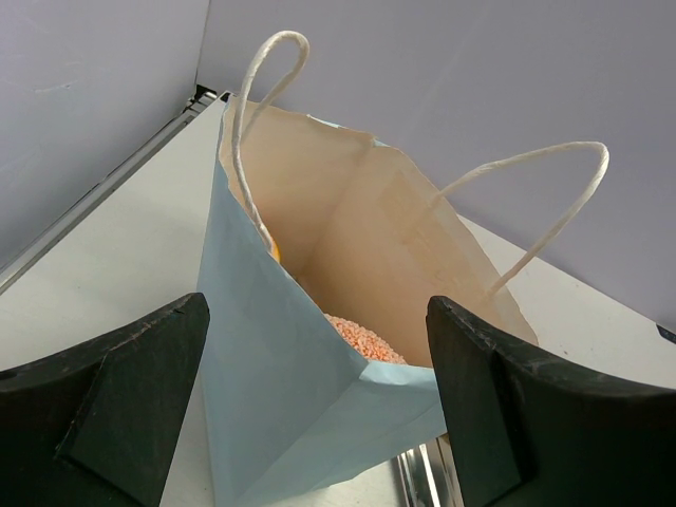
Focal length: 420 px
Pixel column 580, row 18 is how far from the camera? I need it in mm. Approx. 559 mm.
Is pixel column 348, row 415 nearer the camera than pixel column 356, row 237 is? Yes.
Length of the straight line joining pixel column 156, row 420 and pixel column 580, row 18? I need it in mm. Approx. 699 mm.
Find the distance between pixel column 288, row 428 and pixel column 542, row 47. I need it in mm. Approx. 631 mm.
